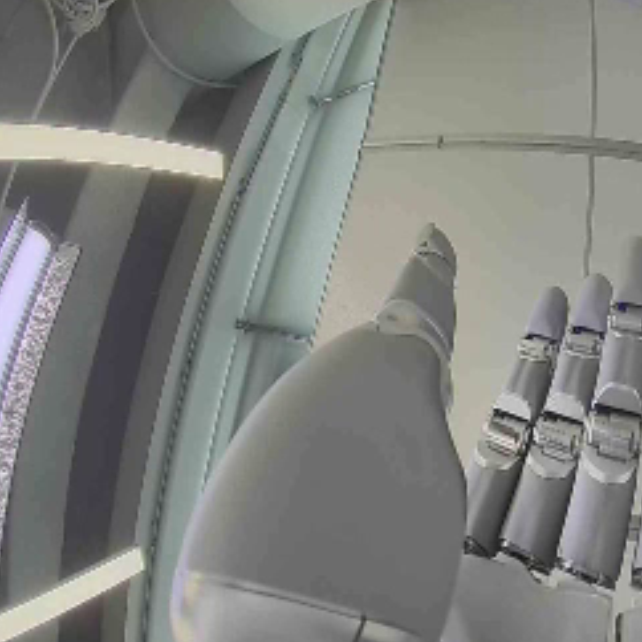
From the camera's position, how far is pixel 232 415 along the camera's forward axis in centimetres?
209.0

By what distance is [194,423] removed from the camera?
1945 millimetres

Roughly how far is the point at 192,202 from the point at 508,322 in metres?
1.788

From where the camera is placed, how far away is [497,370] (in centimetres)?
90.0

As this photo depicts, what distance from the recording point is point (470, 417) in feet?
3.052

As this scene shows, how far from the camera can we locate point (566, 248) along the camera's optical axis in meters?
0.839

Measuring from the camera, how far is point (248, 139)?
1988 millimetres

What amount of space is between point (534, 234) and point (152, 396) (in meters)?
1.809

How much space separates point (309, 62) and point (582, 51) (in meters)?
1.736

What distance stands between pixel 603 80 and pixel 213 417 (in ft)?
7.247

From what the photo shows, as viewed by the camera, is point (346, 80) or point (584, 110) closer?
point (584, 110)

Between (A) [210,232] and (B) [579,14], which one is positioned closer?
(B) [579,14]

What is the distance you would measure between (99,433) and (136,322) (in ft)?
1.686

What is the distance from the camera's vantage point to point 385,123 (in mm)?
1375

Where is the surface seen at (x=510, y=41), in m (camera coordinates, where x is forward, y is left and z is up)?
(1.078, -0.648, 0.866)

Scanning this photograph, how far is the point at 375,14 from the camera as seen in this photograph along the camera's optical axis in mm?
2159

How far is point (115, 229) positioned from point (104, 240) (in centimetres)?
7.5

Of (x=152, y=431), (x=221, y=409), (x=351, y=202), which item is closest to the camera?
(x=351, y=202)

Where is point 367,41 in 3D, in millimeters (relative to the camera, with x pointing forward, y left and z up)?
(2135, -225, 1479)

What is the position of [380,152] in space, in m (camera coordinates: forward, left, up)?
(1.355, -0.214, 0.531)

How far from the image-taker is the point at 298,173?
7.266 ft

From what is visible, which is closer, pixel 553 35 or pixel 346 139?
pixel 553 35

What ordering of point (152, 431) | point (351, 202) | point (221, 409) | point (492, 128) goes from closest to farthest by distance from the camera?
1. point (492, 128)
2. point (351, 202)
3. point (152, 431)
4. point (221, 409)
